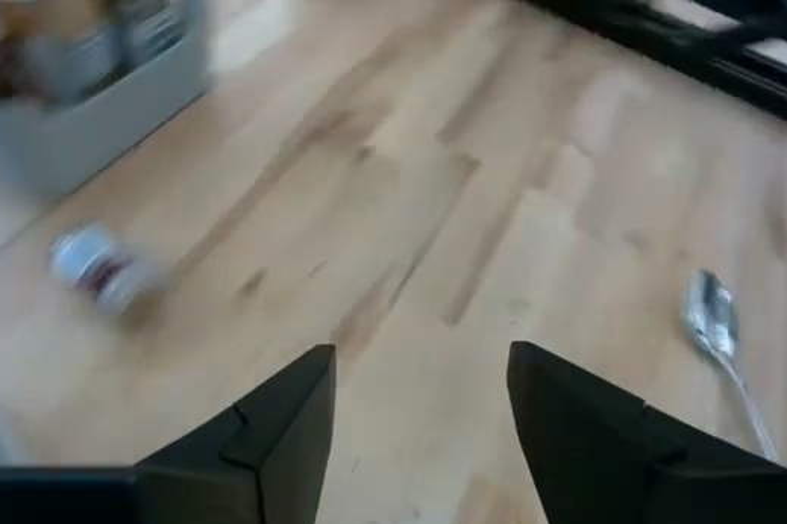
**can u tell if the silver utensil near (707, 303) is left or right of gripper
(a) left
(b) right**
(b) right

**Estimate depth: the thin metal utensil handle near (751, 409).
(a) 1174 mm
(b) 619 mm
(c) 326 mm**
(c) 326 mm

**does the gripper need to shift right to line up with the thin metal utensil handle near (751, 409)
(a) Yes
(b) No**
(a) Yes

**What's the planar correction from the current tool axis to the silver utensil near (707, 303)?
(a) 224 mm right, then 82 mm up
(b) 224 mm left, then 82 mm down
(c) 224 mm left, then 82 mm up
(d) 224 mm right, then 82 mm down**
(d) 224 mm right, then 82 mm down

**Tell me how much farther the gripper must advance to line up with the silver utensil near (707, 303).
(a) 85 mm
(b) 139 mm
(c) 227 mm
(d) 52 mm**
(c) 227 mm

